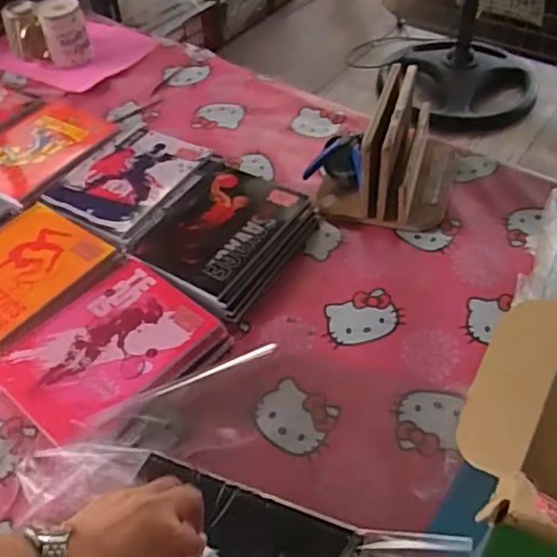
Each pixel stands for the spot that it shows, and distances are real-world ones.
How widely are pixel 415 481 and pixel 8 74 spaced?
936 mm

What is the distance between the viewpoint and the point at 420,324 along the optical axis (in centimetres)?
68.7

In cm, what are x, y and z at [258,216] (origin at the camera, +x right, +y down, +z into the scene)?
(-2.5, -7.7, 76.6)

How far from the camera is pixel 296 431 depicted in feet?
2.010

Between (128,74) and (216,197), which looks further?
(128,74)

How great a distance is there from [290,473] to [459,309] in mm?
266

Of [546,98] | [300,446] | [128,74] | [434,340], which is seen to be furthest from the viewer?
[546,98]

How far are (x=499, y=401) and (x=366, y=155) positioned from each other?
326 millimetres

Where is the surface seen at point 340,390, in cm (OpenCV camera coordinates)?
(6.5, 11.6, 64.2)

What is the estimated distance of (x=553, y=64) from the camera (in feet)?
5.351

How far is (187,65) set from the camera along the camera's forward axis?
42.01 inches

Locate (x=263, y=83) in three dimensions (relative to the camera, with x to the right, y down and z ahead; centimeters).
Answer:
(-2.4, -31.8, 101.9)

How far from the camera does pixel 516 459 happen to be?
1.618 ft

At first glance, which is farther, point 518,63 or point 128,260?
point 518,63

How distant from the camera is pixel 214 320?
0.670 metres

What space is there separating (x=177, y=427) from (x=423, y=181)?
1.489 ft

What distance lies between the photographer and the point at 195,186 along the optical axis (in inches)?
32.52

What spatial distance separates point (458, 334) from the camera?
676 millimetres

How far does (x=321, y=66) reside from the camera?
1.661 m

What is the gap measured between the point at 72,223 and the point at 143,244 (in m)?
0.103

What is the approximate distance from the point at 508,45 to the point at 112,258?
1.352m

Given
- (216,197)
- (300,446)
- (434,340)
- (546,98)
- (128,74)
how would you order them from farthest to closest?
(546,98)
(128,74)
(216,197)
(434,340)
(300,446)

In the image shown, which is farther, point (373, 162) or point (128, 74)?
point (128, 74)
